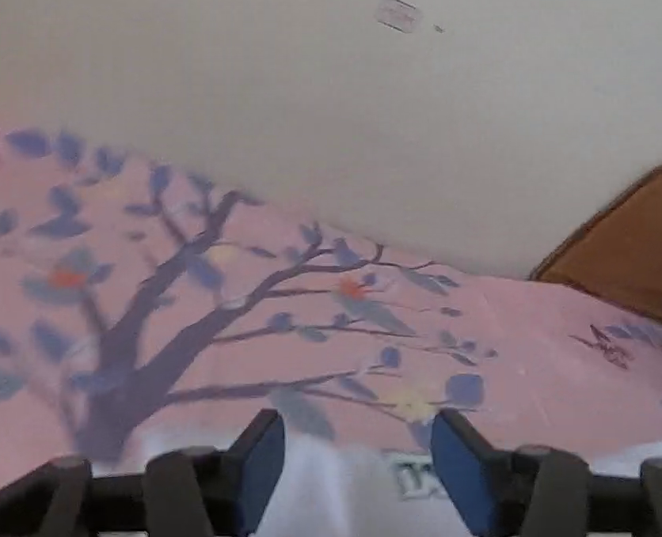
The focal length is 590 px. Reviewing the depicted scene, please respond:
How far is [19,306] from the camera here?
0.301 meters

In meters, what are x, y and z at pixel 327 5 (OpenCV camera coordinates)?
(-0.005, -0.221, 0.457)

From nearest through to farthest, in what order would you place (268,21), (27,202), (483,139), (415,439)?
(415,439), (27,202), (268,21), (483,139)

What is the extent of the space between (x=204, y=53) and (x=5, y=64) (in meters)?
0.185

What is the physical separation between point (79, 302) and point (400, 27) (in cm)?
34.0

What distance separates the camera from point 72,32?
439 mm

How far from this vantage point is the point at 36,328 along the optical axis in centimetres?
29.2

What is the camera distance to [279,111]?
49.8 cm

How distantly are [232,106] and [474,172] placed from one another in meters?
0.235

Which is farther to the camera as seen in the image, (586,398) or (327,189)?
(327,189)

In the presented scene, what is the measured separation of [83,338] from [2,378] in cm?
5.8

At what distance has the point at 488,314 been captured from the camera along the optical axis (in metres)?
0.515

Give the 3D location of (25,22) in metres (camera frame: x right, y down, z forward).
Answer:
(-0.267, -0.213, 0.427)

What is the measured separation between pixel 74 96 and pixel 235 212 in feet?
0.591

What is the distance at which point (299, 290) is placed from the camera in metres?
0.436

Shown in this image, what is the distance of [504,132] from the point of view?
0.527 meters

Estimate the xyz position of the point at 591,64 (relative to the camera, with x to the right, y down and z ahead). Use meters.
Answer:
(0.247, -0.197, 0.498)

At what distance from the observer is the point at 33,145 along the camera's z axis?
0.462 metres

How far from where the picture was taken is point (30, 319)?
296 millimetres

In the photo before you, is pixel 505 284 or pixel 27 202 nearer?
pixel 27 202

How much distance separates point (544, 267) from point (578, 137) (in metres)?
0.148

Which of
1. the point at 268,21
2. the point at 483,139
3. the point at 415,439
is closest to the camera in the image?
the point at 415,439

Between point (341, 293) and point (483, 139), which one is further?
point (483, 139)
